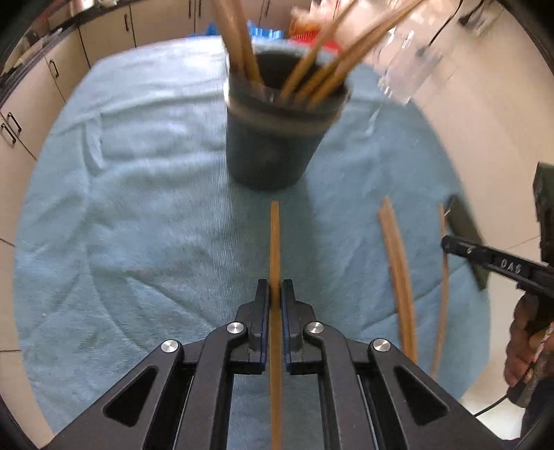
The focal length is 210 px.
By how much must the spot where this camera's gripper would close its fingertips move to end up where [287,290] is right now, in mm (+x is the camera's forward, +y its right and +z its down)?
(-22, 6, -4)

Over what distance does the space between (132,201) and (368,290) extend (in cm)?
23.0

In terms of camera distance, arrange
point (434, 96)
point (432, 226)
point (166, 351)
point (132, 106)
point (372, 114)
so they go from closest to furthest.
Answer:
point (166, 351) < point (132, 106) < point (432, 226) < point (372, 114) < point (434, 96)

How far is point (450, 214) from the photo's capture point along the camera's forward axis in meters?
0.238

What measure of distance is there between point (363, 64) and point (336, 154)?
1.165ft

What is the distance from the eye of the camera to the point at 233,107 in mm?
113

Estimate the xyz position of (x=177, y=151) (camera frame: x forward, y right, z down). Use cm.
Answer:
(18.2, -9.6, -7.7)

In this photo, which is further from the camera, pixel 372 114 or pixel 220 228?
pixel 372 114

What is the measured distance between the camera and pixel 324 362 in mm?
61

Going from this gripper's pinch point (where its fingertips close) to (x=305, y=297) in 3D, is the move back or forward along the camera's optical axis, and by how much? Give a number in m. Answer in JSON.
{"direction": "forward", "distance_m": 0.036}

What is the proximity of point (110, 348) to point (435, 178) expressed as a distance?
458 millimetres

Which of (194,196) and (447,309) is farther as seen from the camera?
(447,309)

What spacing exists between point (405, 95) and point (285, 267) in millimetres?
433

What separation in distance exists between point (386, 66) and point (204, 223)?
0.468 meters

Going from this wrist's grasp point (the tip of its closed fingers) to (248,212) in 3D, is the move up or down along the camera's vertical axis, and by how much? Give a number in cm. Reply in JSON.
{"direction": "up", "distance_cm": 5.0}

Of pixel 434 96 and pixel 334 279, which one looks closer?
pixel 334 279

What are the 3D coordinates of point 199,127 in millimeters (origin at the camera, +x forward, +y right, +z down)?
(197, -80, -110)

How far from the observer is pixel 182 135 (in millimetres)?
189

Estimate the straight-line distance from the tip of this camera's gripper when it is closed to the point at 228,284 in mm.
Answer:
44

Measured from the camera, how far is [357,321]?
168 millimetres

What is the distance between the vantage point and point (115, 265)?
0.452 feet

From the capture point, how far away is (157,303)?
139mm

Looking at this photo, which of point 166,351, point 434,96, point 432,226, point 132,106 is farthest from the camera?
point 434,96

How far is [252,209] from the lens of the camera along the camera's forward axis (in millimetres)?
180

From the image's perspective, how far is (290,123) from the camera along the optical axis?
109mm

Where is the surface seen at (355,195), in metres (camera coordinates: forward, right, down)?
(0.210, 0.084, -0.037)
